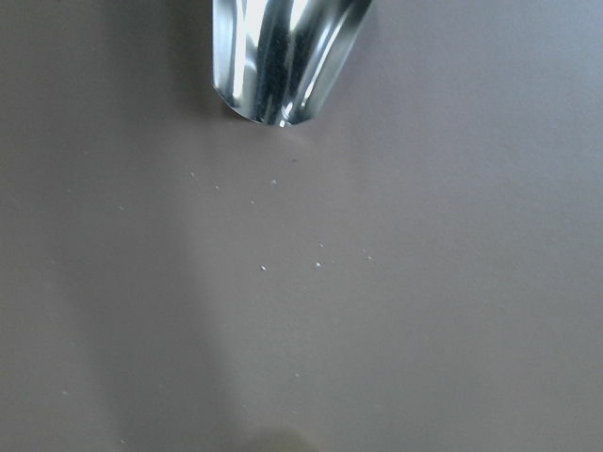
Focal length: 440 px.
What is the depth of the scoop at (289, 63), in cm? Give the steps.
Physical size ~ 8.6 cm
Edge pixels: (213, 63), (343, 63)
Size in the image = 343 - 213 = 130 px
Distance from the camera = focal length * physical size / size in the image = 440 * 8.6 / 130 = 29.1 cm
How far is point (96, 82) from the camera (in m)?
0.284
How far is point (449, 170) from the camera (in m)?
0.312
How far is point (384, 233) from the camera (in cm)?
31.6
